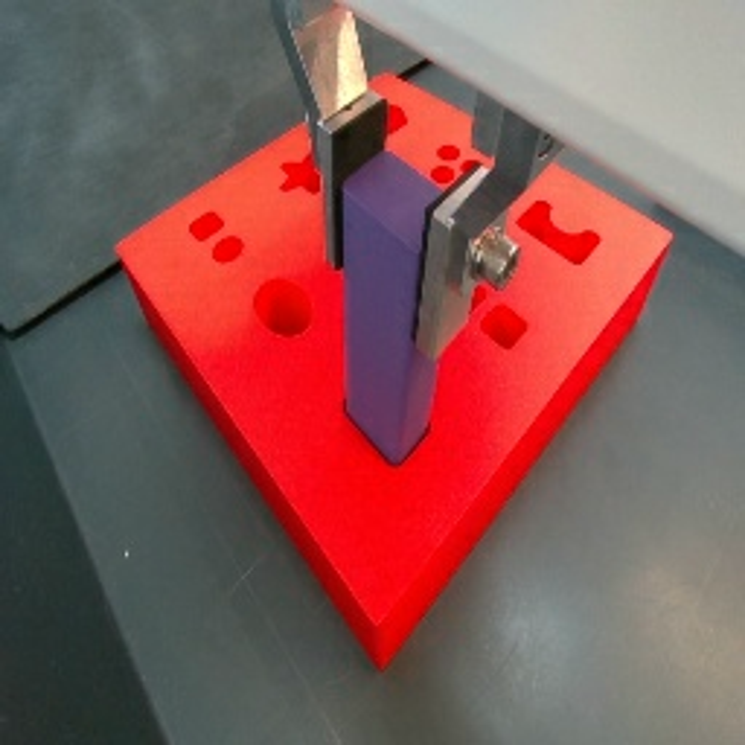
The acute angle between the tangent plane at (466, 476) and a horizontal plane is 1°.
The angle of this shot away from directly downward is 40°.
